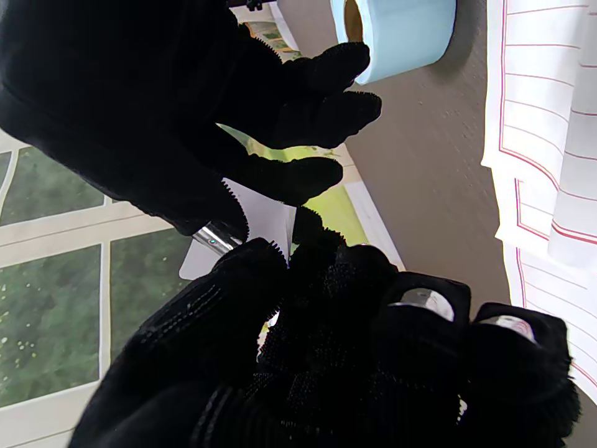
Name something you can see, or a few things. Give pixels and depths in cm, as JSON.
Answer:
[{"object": "small white label", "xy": [259, 221], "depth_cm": 16.6}]

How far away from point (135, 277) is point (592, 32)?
1.715 feet

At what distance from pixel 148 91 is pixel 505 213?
0.240m

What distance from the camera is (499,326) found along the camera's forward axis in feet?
0.218

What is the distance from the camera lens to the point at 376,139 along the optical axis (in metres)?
0.463

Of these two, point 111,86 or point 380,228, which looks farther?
point 380,228

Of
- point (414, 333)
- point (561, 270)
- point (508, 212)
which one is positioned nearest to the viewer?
point (414, 333)

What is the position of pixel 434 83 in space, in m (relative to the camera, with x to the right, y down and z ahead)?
(0.116, -0.119, 0.290)

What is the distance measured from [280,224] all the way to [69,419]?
41.4 centimetres

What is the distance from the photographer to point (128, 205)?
22.11 inches

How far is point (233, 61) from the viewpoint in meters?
0.164

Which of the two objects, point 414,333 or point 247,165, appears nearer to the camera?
point 414,333

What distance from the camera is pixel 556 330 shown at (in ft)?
0.222

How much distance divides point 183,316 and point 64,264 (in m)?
0.540

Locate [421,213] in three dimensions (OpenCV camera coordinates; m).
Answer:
(0.143, -0.012, 0.392)

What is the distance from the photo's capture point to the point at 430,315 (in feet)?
0.224

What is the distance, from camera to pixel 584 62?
0.124m

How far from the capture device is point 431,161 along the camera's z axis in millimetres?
335
